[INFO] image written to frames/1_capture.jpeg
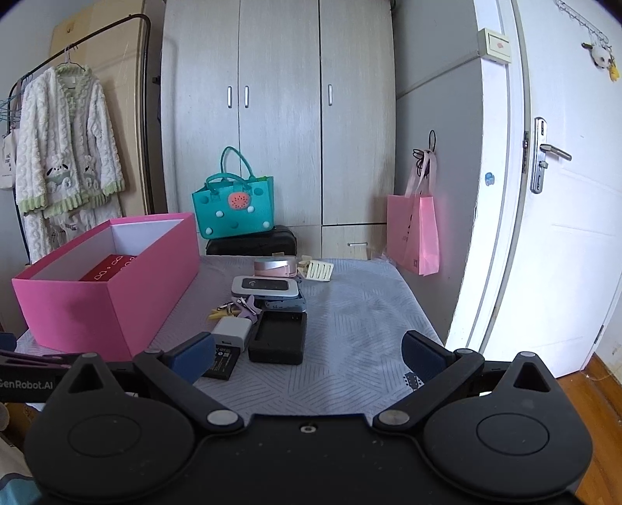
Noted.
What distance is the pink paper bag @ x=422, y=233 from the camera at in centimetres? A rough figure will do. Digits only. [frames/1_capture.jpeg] 90
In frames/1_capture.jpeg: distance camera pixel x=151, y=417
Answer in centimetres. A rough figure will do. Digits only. 5
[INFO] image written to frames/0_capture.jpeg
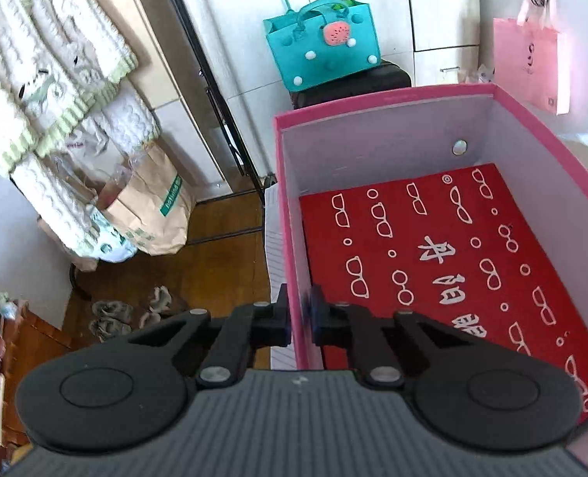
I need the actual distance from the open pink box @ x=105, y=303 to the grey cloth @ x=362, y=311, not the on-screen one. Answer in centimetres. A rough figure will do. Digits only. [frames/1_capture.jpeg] 33
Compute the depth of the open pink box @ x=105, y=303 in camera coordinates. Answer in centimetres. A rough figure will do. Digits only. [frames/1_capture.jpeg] 24
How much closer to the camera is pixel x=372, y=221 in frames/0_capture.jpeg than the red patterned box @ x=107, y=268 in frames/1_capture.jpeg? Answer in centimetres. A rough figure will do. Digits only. 22
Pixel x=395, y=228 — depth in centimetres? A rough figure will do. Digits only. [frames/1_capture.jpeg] 112
